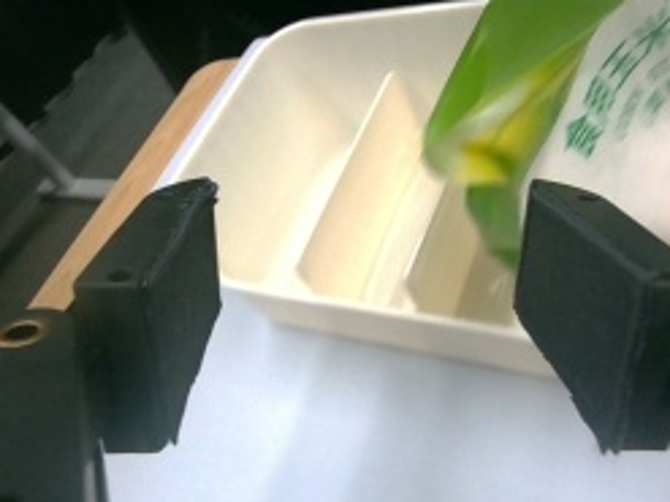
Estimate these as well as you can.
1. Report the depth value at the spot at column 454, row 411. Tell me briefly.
Roughly 10.0 inches.
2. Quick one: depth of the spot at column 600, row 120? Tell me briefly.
Maybe 6.0 inches.
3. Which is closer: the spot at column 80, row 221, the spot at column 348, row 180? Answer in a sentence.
The spot at column 348, row 180 is closer to the camera.
